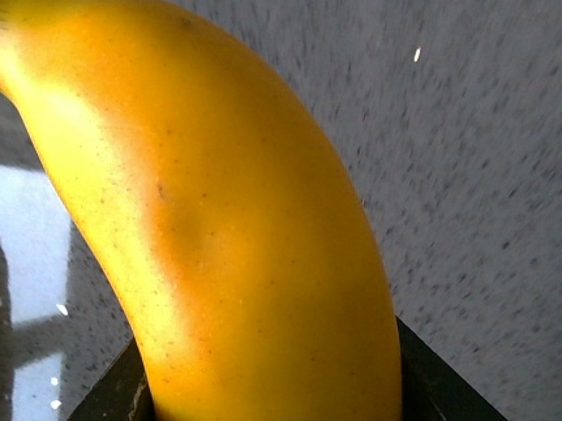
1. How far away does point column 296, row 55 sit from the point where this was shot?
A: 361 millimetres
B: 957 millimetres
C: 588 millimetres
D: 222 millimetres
D
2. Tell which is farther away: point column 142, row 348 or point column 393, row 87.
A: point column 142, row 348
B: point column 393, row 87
B
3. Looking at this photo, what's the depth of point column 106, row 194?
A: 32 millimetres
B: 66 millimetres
B
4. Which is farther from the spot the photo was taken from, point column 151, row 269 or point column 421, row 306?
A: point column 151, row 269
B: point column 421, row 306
B
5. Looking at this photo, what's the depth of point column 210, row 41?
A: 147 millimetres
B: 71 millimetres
B
